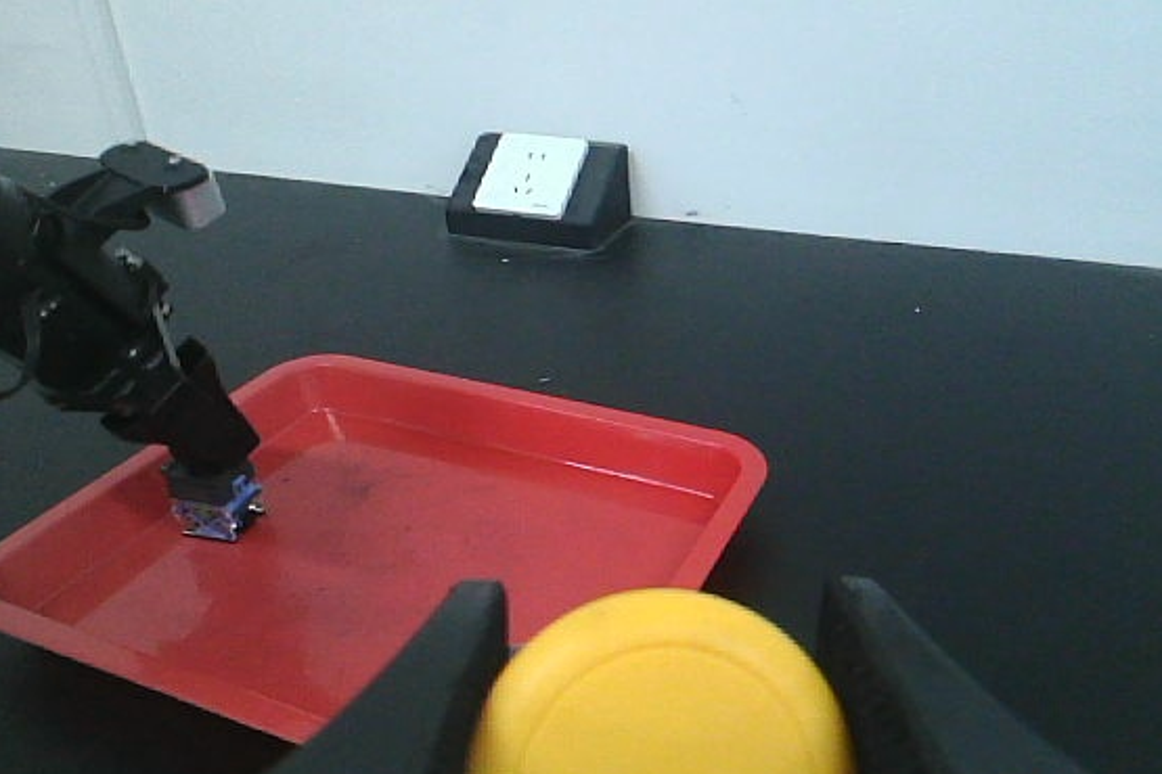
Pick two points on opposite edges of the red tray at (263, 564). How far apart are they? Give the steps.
Real size ≈ 30.8 cm
Opposite edges: (49, 648), (642, 416)
Size in pixels = √((642 - 49)² + (648 - 416)²) = 637 px
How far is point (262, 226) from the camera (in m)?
0.978
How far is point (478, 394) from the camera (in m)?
0.627
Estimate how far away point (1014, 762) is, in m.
0.080
